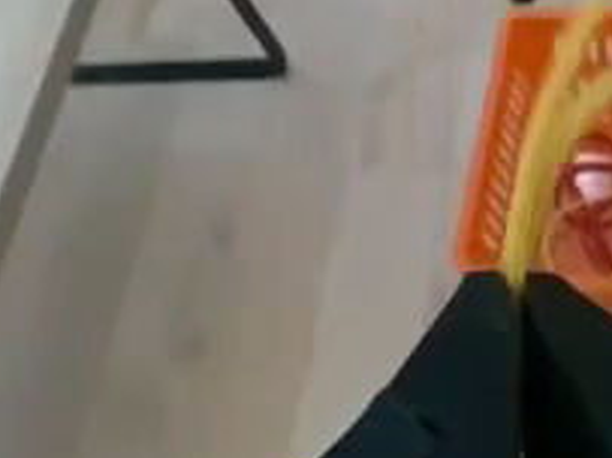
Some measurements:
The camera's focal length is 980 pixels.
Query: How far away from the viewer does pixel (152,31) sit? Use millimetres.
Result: 520 mm
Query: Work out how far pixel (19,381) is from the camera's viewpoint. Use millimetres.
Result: 454 mm
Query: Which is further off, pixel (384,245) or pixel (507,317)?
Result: Pixel (384,245)
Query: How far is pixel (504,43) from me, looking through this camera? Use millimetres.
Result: 364 mm
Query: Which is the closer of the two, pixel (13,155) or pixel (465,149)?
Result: Pixel (13,155)
